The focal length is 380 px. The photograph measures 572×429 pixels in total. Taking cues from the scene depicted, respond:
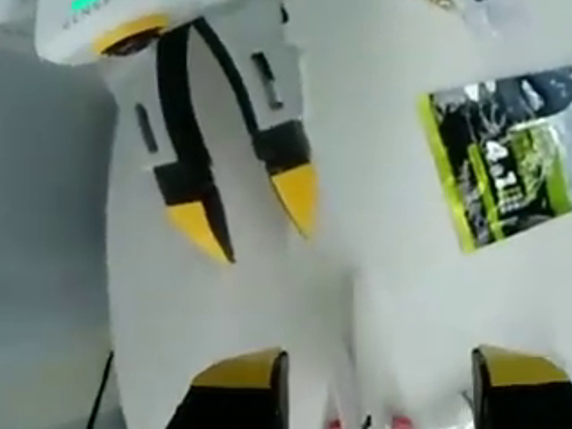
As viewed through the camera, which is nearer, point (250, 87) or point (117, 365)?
point (250, 87)

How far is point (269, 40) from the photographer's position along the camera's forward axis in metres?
0.15

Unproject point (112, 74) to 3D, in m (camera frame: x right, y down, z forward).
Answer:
(-0.085, -0.061, 0.157)

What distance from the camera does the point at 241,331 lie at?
10.36 inches

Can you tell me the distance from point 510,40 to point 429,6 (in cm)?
7.3

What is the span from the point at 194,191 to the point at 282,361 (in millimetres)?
105

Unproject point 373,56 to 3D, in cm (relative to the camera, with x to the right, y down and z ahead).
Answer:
(6.2, -11.9, 26.4)

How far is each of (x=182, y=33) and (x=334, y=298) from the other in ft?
0.62

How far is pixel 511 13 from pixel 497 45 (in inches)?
1.61

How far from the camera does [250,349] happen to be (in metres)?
0.26

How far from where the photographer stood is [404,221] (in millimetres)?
250

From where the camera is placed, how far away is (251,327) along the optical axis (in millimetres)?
262

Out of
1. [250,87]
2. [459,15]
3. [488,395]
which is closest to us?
[488,395]

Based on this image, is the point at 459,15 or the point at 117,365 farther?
the point at 117,365

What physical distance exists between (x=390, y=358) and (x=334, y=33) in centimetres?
24.5

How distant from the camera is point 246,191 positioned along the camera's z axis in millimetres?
271

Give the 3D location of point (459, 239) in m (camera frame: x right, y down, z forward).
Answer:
(0.118, 0.019, 0.242)

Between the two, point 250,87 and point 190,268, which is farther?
point 190,268

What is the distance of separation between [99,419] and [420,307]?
293 millimetres

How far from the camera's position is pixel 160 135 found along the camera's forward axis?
174 millimetres

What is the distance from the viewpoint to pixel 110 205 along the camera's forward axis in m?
0.29

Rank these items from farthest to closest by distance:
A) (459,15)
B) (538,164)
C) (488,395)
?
(459,15), (538,164), (488,395)

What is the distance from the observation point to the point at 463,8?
254 millimetres
